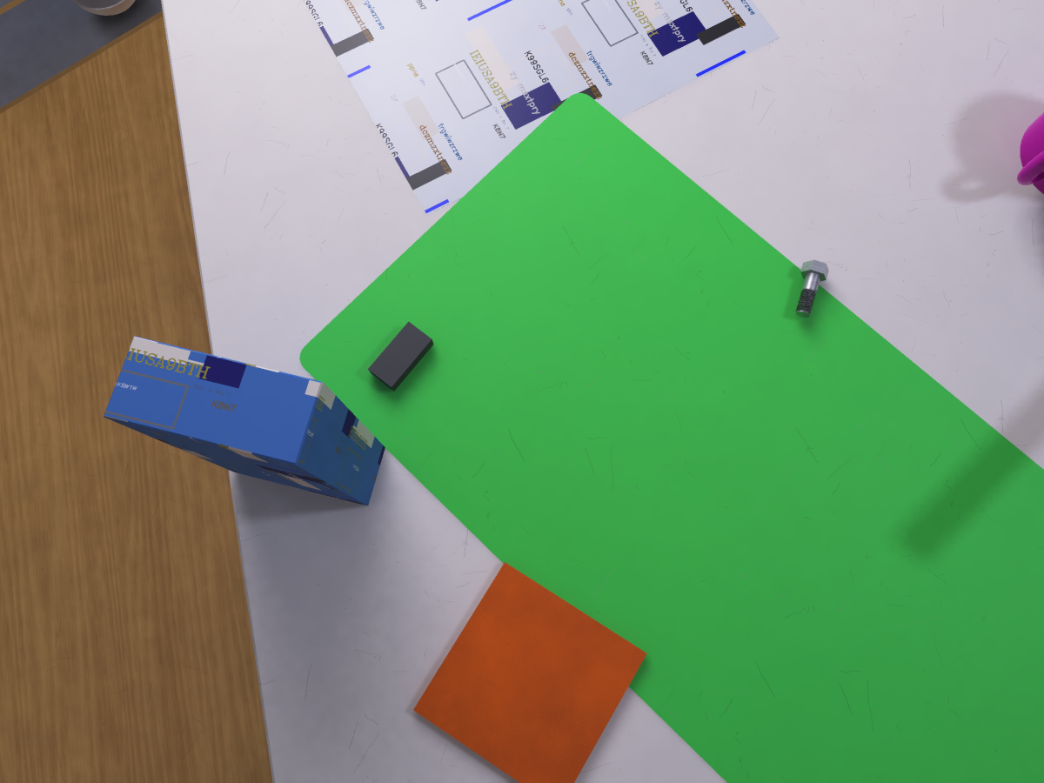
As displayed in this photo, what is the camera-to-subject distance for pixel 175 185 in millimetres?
1428

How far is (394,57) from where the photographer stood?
60.9 centimetres

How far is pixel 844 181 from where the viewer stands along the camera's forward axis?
58.3 centimetres

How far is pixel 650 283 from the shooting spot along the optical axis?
22.21 inches

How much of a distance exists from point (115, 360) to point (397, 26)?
96.3cm

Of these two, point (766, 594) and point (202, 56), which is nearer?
point (766, 594)

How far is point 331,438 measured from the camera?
40.6 centimetres

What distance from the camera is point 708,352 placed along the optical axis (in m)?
0.552

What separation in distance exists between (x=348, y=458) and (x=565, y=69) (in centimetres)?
34.2

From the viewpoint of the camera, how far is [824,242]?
0.571 metres

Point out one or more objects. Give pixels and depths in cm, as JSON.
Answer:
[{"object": "block", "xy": [401, 356], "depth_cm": 54.0}, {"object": "tile", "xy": [530, 681], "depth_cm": 49.6}]

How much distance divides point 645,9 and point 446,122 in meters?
0.176

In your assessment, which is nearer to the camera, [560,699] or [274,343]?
[560,699]

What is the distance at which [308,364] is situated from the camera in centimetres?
55.1

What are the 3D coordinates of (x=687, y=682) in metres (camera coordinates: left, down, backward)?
(-0.102, 0.178, -0.501)

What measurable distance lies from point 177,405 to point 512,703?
0.267 m

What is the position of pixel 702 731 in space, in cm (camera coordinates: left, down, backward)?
(-10.9, 20.5, -49.4)

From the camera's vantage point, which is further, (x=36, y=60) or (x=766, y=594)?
(x=36, y=60)
